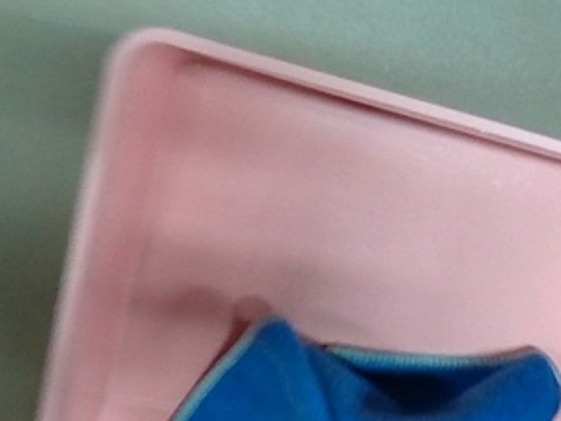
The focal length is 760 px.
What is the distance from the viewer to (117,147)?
9.43 inches

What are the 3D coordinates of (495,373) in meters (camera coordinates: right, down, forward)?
(0.099, 0.075, 0.340)

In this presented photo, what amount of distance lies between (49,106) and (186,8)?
70 millimetres

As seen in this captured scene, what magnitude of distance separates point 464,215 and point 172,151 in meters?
0.130

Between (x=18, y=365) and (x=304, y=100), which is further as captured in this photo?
(x=18, y=365)

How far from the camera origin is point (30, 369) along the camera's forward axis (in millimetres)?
346

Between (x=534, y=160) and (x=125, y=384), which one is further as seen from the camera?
(x=125, y=384)

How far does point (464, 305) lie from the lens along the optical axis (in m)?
0.343

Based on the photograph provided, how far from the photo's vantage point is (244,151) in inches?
12.73

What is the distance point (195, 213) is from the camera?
0.330m

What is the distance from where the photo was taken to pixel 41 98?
0.316m

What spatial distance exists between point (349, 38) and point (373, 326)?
128 mm

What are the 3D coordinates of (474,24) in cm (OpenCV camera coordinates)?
(7.9, -7.6, 31.4)

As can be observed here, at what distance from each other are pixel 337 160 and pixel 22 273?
149 mm

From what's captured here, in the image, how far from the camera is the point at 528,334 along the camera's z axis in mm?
348

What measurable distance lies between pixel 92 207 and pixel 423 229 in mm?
159

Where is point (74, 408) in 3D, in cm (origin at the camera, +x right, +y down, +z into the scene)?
(-7.8, 7.5, 28.1)

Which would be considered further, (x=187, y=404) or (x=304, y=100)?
(x=187, y=404)

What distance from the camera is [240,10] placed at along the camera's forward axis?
1.017ft

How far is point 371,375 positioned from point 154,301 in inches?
4.02

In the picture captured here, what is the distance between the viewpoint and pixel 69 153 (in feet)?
1.057
